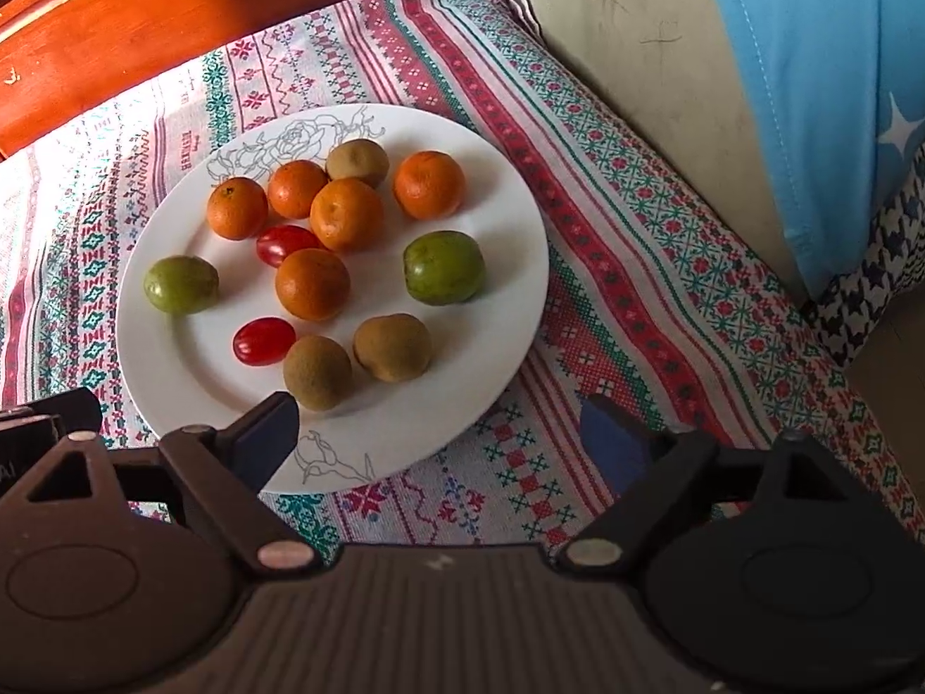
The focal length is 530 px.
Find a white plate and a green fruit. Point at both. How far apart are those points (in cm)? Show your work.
White plate: at (182, 374), depth ~ 20.6 cm
Green fruit: at (444, 266), depth ~ 19.8 cm
Gap across the image ~ 12.3 cm
Depth gap = 20.6 - 19.8 = 0.8 cm
Distance = sqrt(gap across the image**2 + depth gap**2) = sqrt(12.3**2 + 0.8**2) = 12.3 cm
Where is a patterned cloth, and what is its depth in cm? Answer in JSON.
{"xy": [663, 317], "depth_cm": 20.3}
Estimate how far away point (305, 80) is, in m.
0.32
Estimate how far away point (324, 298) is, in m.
0.20
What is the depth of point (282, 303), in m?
0.21
